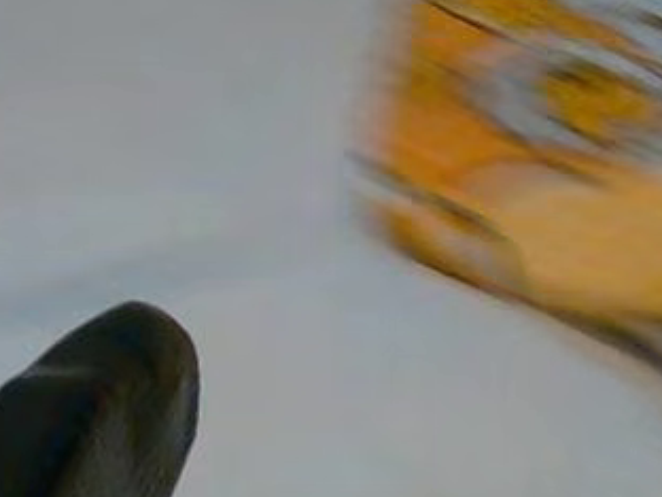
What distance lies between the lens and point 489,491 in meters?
0.339

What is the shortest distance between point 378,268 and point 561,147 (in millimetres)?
199

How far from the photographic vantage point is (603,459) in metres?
0.361

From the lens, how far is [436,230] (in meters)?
0.477

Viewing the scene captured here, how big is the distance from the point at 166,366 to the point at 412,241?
0.381 metres

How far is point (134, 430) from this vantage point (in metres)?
0.084

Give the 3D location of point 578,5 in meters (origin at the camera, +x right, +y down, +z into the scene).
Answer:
(0.238, -0.234, 0.819)

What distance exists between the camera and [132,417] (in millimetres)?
83

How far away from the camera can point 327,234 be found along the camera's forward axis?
1.548 ft

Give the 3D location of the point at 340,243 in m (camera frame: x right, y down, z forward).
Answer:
(0.005, -0.002, 0.468)

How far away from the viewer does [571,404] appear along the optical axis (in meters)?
0.385

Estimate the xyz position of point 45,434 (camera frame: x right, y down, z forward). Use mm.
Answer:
(-23, 15, 73)

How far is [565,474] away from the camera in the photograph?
1.155 ft

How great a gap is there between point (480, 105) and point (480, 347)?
10.18 inches

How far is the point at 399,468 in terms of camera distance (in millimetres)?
342
